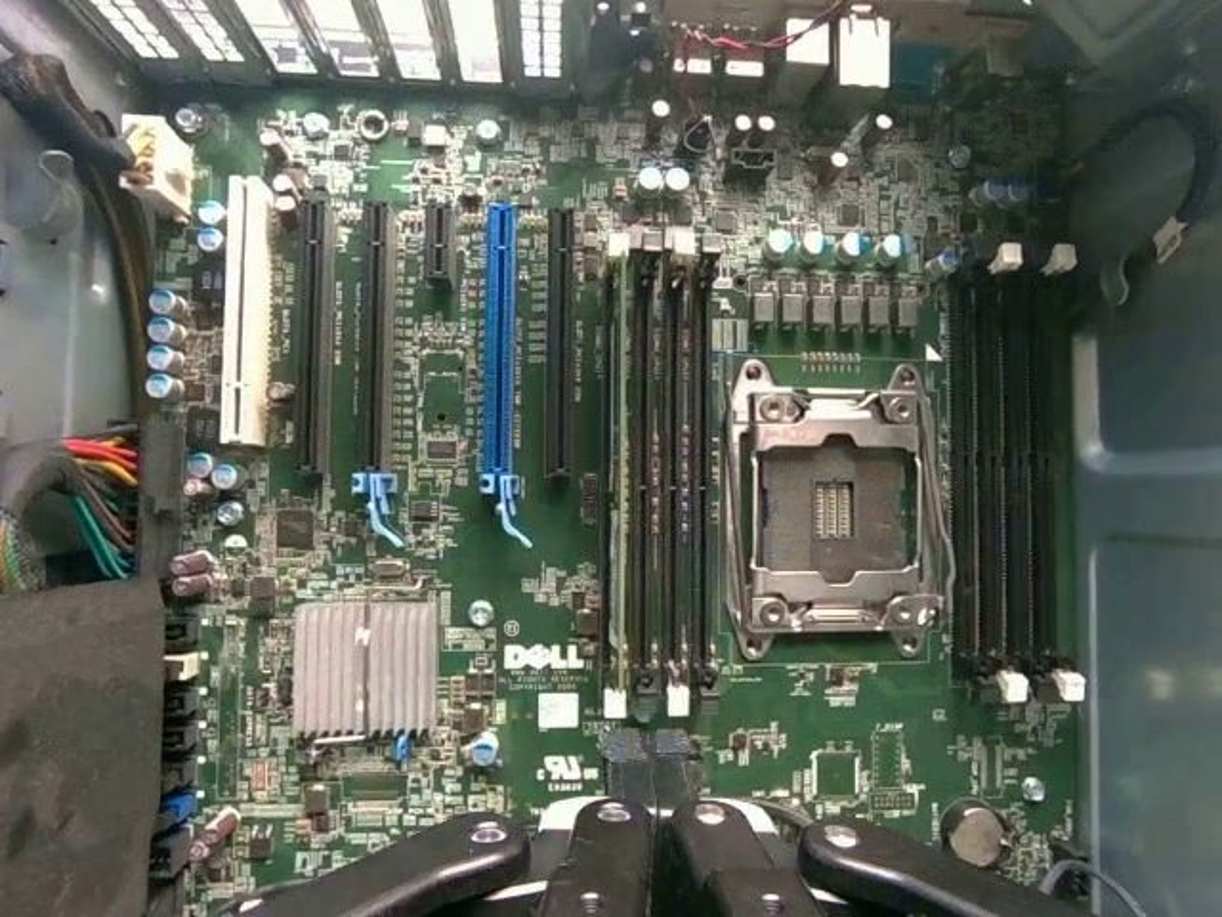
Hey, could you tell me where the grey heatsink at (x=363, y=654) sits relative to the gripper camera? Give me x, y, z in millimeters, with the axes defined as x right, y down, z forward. (-81, 61, 246)
